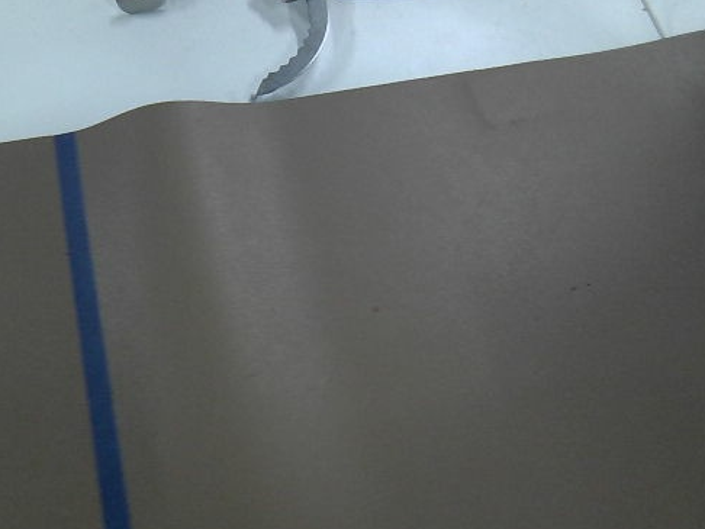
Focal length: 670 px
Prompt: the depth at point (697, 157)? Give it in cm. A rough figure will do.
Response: 34

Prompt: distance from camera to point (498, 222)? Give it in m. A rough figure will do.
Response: 0.32

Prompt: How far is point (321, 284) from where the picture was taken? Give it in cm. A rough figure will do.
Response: 30

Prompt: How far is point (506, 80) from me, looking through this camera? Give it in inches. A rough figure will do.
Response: 14

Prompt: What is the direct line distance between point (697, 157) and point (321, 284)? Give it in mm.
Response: 199

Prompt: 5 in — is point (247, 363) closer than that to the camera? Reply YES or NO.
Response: NO

